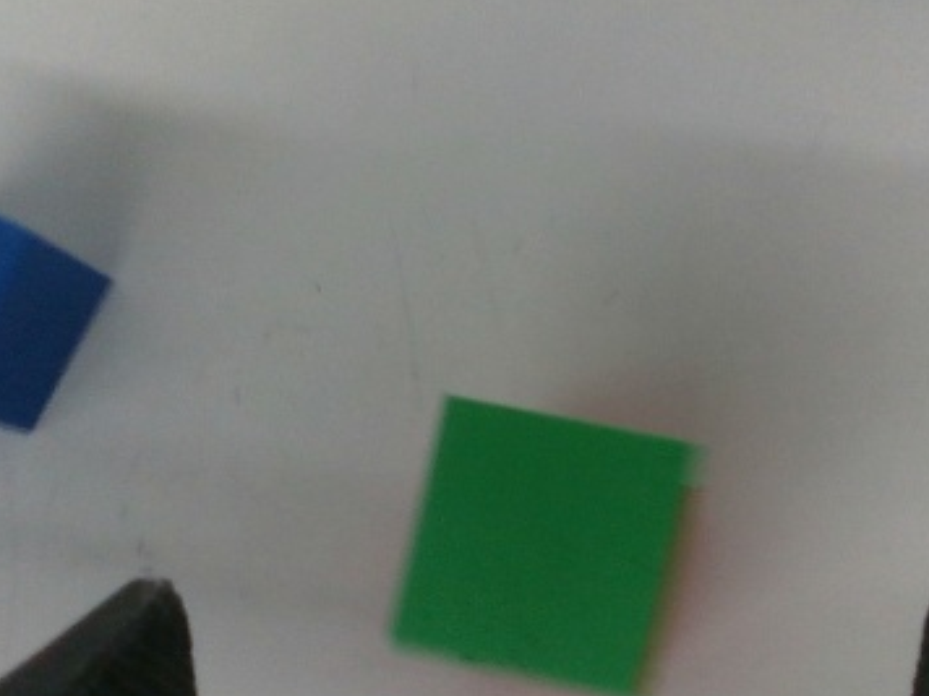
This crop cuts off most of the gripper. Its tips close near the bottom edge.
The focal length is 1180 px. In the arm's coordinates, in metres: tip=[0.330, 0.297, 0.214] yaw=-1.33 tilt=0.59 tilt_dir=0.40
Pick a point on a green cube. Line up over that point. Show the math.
Green cube: pixel (551, 509)
Spot straight below the gripper: (581, 661)
Gap right in the picture ≈ -0.004 m
Gap up in the picture ≈ 0.028 m
Picture right, in the arm's axes = (cos(yaw), sin(yaw)) = (cos(-1.33), sin(-1.33)) = (0.238, -0.971)
Picture up, in the arm's axes = (-sin(yaw), cos(yaw)) = (0.971, 0.238)
Move = gap right × picture right + gap up × picture up = -0.004 × (0.238, -0.971) + 0.028 × (0.971, 0.238) = (0.026, 0.011) m
Goal = tip + move = (0.330, 0.297) + (0.026, 0.011) = (0.356, 0.308) m
Length of the move = √(0.026² + 0.011²) = 0.028 m
Lined up to begin with (within 0.02 m)? 0.028 ≥ 0.02, so no
